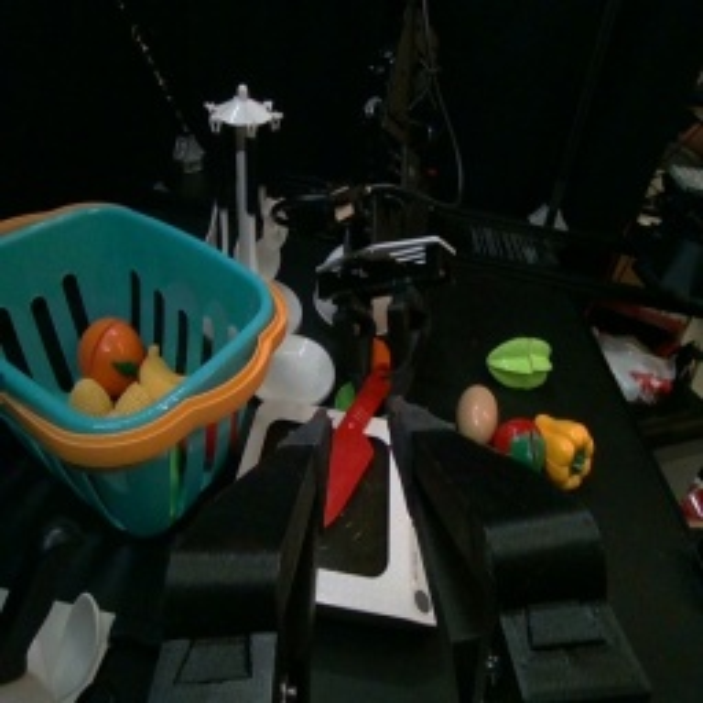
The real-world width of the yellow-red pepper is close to 5.0 centimeters.
